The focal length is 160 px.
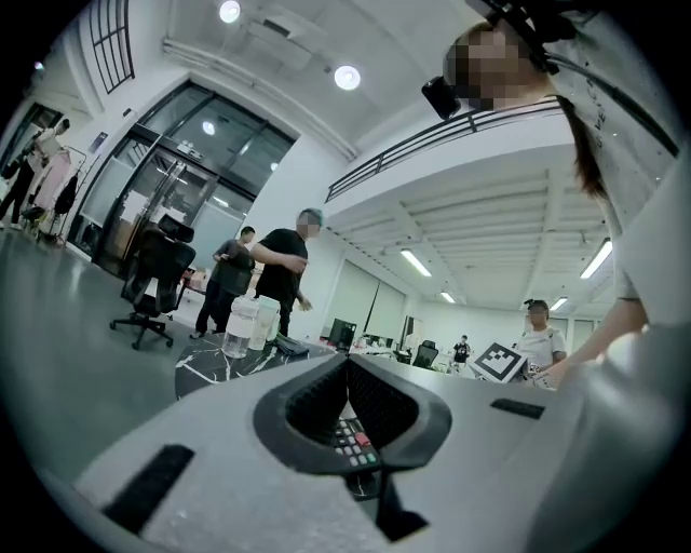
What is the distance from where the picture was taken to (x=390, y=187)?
1.766 meters

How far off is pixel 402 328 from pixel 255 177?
6.156m

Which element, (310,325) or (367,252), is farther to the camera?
(367,252)

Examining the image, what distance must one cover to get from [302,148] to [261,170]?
108.6 centimetres

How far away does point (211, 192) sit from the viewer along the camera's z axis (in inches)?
91.16

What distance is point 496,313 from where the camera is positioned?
4.098m

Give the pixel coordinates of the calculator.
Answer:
[348, 443]

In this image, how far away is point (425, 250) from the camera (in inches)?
120.23

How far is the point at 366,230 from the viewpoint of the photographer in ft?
10.633

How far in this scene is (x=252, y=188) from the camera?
276.0 cm

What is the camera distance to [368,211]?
2274 millimetres

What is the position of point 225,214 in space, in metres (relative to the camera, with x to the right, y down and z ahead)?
(-2.277, -1.166, 2.550)

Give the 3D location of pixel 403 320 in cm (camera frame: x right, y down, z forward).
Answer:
(203.9, 157.7, 555.3)

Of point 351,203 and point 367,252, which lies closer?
point 351,203

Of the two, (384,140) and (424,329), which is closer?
(384,140)

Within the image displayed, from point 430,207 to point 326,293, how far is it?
2.689 m

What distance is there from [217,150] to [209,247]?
198.4 cm

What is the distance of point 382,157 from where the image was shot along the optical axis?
8.010 feet
